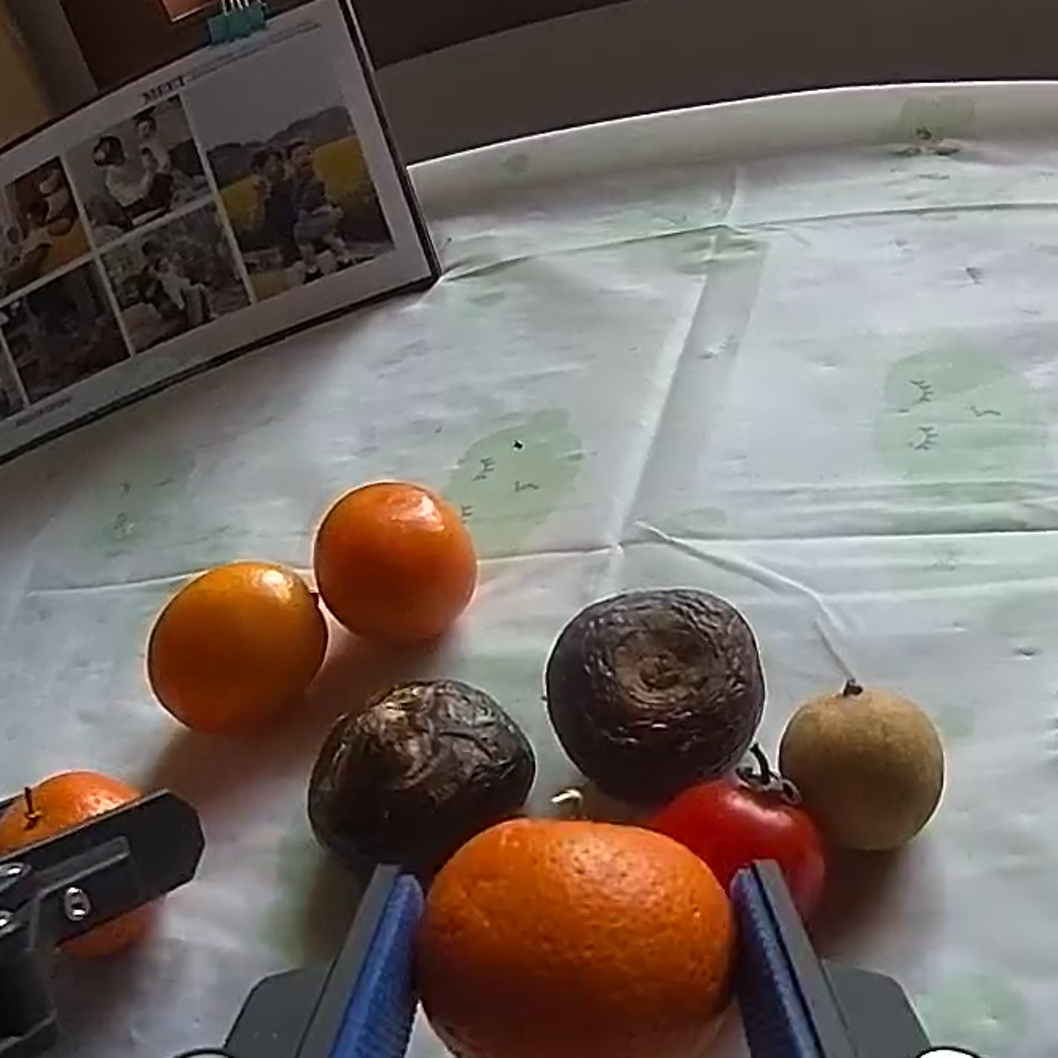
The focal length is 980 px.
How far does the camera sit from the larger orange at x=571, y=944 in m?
0.101
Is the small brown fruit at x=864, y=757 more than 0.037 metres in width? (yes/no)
No.
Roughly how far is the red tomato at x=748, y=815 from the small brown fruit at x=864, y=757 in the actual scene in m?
0.020
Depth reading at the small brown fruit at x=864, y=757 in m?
0.143
